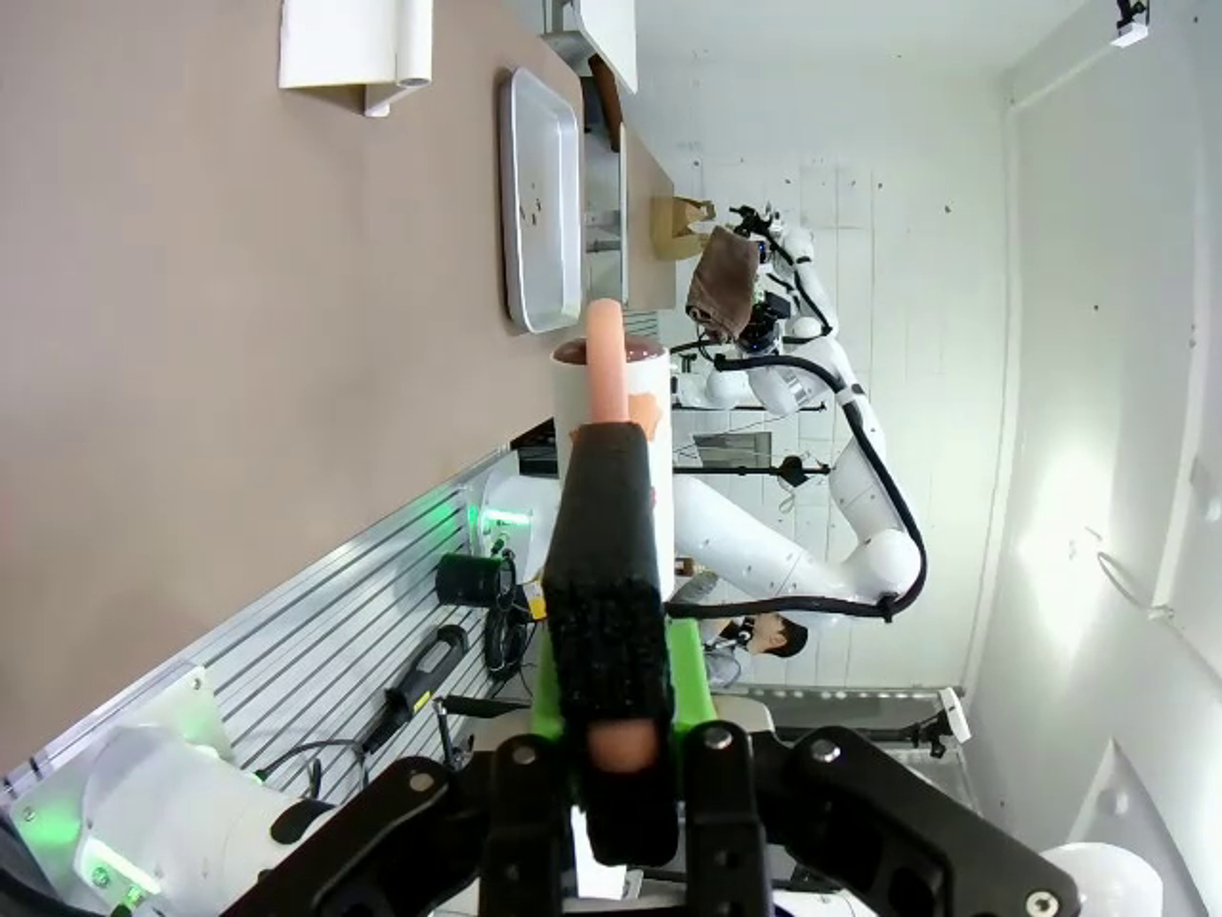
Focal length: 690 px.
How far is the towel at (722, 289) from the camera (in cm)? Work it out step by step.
True size ≈ 15.1 cm
Edges: (710, 335), (738, 237)
Size in the image = sqrt((738 - 710)^2 + (335 - 237)^2) = 102 px
Depth = focal length * true size / size in the image = 690 * 15.1 / 102 = 102.1 cm
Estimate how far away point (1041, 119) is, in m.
2.644
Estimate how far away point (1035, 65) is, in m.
2.547
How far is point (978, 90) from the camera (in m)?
3.019
